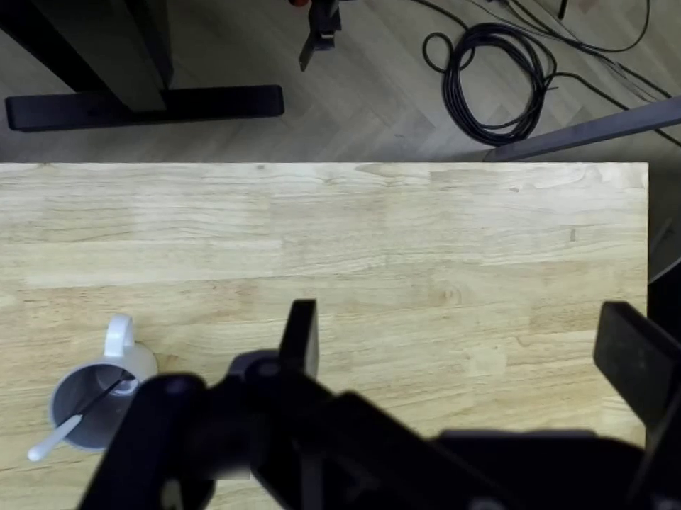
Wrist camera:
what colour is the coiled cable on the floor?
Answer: The coiled cable is black.
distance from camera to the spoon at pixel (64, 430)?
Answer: 47.4 cm.
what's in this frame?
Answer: A top-down view of a light wood tabletop with a mug holding a utensil at the left, black gripper parts along the bottom, and a coiled cable on the floor beyond the table.
